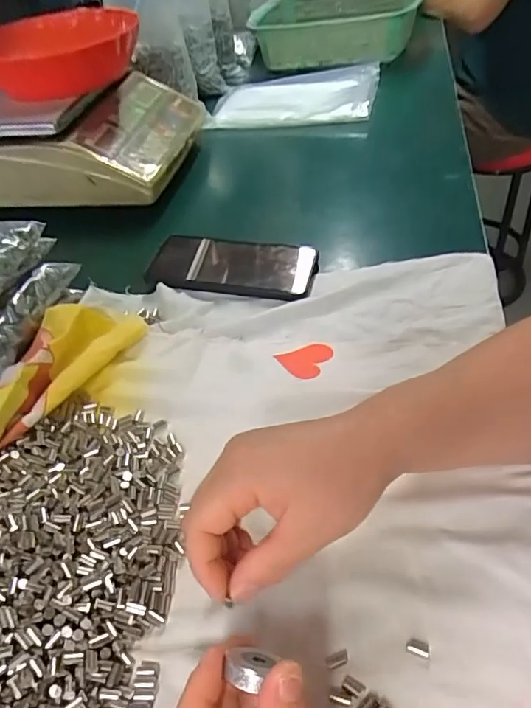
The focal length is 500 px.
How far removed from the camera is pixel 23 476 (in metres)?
0.335

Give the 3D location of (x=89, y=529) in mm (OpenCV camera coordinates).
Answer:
(-112, 113, 303)

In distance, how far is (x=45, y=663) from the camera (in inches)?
9.46

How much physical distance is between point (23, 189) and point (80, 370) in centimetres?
34.3

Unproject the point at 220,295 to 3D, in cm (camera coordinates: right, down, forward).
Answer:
(-4.5, -4.9, 49.5)

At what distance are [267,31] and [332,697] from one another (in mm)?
1003

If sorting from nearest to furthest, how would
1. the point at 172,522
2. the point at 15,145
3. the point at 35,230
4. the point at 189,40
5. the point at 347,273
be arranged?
1. the point at 172,522
2. the point at 35,230
3. the point at 347,273
4. the point at 15,145
5. the point at 189,40

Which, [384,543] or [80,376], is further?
[80,376]

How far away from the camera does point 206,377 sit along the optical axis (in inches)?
15.90

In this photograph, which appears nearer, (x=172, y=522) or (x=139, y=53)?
(x=172, y=522)

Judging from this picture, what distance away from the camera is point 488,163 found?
133.9cm

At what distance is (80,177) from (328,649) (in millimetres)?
565

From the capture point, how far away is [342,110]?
79.2 centimetres

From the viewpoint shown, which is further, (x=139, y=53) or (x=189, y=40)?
(x=189, y=40)

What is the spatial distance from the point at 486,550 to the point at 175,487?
0.650 feet

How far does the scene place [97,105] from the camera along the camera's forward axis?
2.127 ft

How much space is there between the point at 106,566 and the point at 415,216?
0.465m

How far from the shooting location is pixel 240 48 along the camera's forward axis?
1060 millimetres

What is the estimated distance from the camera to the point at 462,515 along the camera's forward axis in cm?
30.0

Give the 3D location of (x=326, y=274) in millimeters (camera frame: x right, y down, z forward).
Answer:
(57, -69, 502)

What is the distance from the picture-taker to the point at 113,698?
0.235m

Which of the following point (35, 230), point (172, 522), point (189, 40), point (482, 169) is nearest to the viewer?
point (172, 522)

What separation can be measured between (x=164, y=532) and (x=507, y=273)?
1.654 metres
